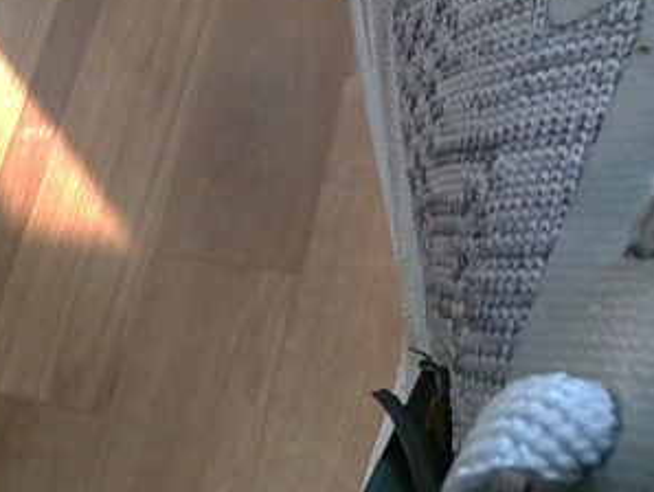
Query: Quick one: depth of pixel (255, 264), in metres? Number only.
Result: 0.557
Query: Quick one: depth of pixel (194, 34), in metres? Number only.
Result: 0.627
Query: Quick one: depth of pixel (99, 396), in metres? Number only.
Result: 0.566
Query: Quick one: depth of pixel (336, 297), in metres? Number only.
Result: 0.534
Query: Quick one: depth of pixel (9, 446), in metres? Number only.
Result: 0.576
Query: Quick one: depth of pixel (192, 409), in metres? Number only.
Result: 0.543
